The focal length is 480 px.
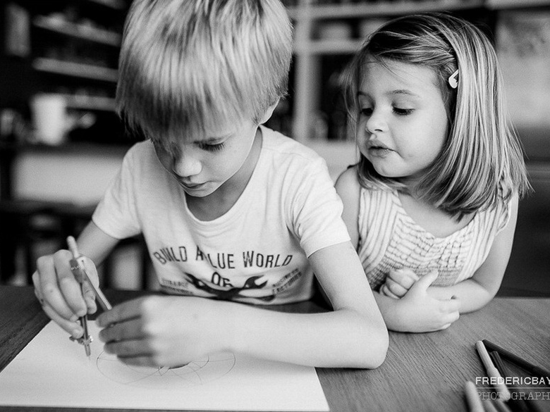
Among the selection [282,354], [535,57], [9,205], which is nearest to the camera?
[282,354]

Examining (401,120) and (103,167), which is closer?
(401,120)

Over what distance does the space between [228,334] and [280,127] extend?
10.3ft

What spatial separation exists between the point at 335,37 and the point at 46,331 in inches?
128

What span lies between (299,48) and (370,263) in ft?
9.55

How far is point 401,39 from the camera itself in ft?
2.59

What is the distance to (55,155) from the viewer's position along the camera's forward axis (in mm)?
2657

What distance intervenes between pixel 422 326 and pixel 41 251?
289 cm

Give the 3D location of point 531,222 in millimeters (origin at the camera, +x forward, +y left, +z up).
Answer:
(1198, -638, -42)

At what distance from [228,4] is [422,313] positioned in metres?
0.50

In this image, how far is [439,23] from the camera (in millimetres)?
804

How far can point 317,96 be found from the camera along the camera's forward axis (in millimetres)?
3919

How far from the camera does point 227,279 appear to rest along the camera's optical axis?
85 centimetres

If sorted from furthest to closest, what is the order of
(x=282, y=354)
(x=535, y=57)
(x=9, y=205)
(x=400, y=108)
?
(x=535, y=57) → (x=9, y=205) → (x=400, y=108) → (x=282, y=354)

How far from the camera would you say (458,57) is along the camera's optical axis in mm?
784

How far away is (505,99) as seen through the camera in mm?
835

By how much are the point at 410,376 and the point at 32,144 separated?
2.52 metres

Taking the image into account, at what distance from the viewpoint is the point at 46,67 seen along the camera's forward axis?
373 cm

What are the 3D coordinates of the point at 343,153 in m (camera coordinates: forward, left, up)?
(3.42, -0.49, 0.37)

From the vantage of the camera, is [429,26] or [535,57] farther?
[535,57]

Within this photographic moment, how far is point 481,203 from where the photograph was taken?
2.76 ft

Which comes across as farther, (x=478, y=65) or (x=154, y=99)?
(x=478, y=65)

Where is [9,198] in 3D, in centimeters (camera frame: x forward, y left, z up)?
(274, 154, 4)
